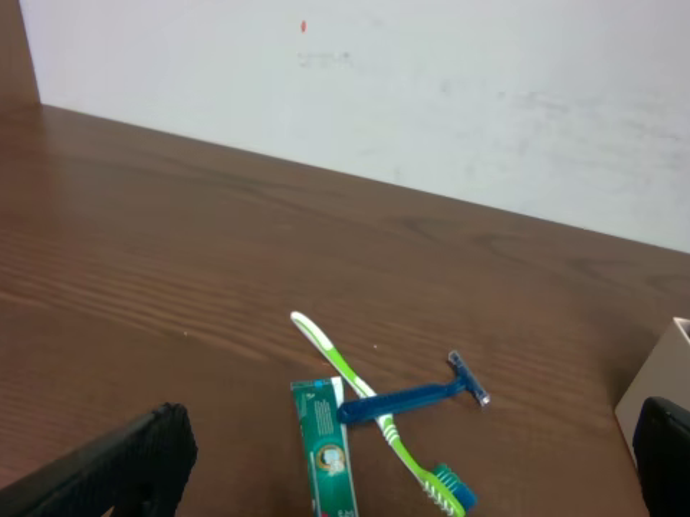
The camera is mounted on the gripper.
the green toothbrush lateral side relative to the gripper ... Right.
forward distance from the fingertips along the gripper's pointing direction to the green toothpaste box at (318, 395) ... 15 cm.
gap fingertips the blue razor ... 20 cm.
the green toothpaste box lateral displacement from the jaws ... Left: 5 cm.
